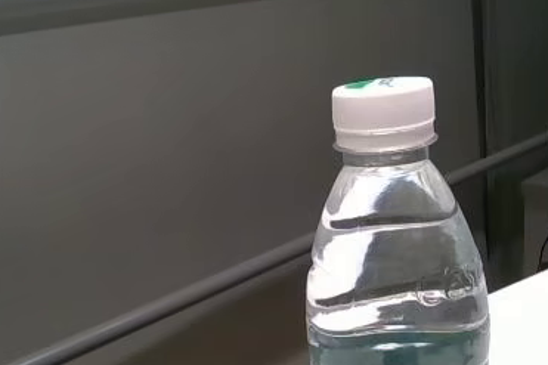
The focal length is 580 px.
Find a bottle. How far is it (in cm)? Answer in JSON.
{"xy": [396, 291], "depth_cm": 18.4}
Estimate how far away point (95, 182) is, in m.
0.798
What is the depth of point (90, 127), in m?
0.780
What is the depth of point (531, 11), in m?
1.304
